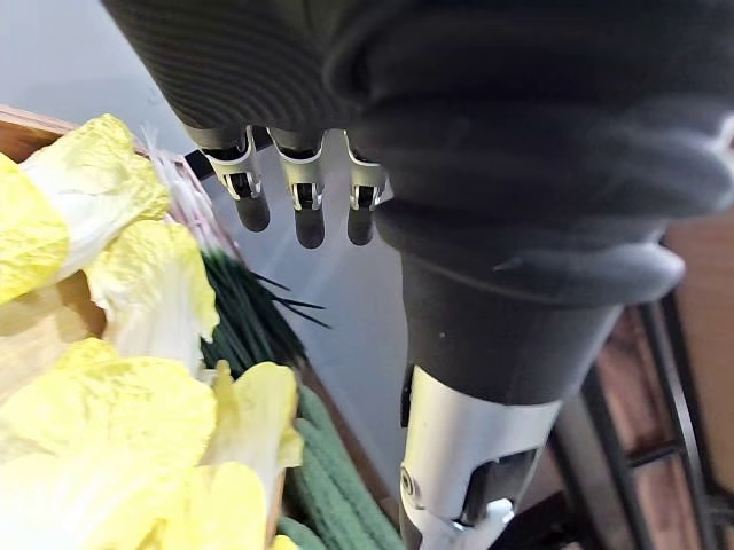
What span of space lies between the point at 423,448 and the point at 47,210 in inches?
8.79

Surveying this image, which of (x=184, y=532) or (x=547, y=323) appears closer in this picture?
(x=547, y=323)

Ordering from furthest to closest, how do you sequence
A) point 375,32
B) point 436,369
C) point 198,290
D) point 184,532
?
point 198,290
point 184,532
point 436,369
point 375,32

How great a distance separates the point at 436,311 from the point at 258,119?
63 mm

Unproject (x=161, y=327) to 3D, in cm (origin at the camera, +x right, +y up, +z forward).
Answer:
(-15.9, -3.0, 25.8)

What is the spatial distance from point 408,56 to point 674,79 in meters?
0.04

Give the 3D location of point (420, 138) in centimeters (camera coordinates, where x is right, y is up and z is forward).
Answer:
(0.7, 2.5, 5.8)

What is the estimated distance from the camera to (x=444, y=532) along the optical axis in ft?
0.33

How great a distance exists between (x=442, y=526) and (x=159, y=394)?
0.16 meters

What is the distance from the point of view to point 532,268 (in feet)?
0.19

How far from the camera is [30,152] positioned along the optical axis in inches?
10.03

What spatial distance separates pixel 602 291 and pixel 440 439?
4.9 centimetres

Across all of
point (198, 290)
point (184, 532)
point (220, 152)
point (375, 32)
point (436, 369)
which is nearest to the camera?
point (375, 32)

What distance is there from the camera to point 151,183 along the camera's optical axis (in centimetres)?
30.2

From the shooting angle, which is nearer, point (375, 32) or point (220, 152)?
point (375, 32)

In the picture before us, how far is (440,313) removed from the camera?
67 mm

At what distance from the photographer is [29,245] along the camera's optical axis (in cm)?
17.1

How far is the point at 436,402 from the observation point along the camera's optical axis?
8.0cm

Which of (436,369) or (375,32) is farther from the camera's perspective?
(436,369)

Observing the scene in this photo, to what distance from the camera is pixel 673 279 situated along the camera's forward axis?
6.3 centimetres

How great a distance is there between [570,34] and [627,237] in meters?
0.03

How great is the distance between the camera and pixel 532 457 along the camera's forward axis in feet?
0.27

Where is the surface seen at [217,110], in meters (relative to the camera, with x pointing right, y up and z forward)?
(-0.038, 0.043, 0.084)
